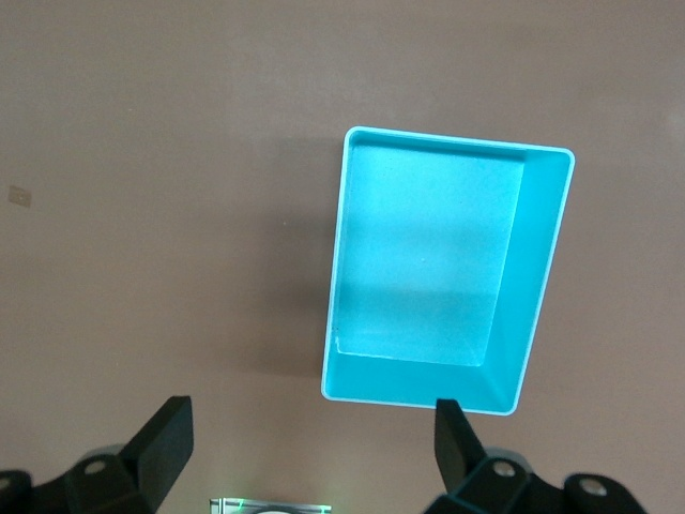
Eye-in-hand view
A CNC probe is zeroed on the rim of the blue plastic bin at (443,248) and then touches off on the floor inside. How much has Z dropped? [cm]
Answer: 9.9 centimeters
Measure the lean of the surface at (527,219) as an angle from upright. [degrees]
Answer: 3°
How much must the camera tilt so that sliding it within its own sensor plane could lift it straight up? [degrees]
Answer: 75°
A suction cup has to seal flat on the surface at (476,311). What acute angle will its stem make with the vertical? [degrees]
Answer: 1°
